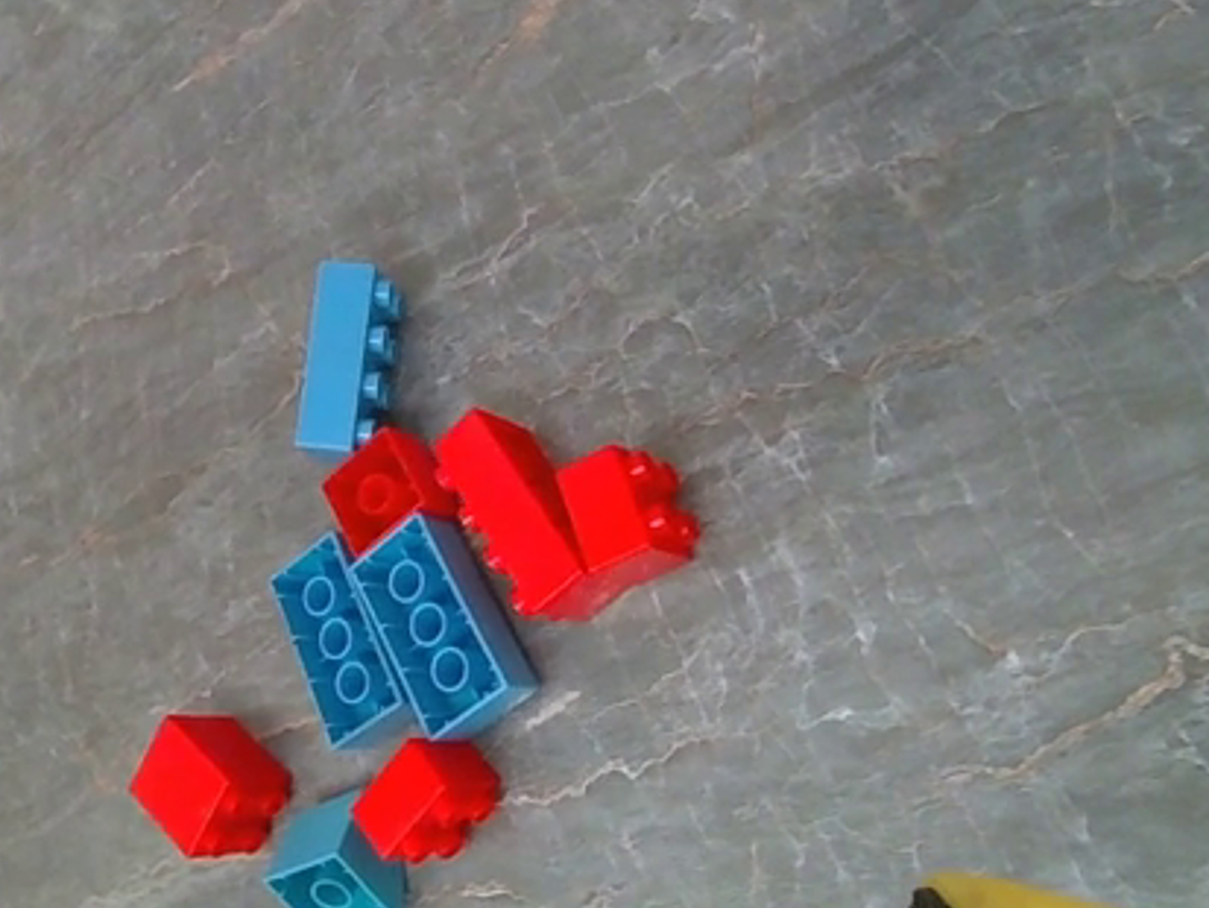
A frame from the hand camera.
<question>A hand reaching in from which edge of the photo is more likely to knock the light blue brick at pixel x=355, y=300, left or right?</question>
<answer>Left</answer>
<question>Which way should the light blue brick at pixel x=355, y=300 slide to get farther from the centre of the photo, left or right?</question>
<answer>Left</answer>
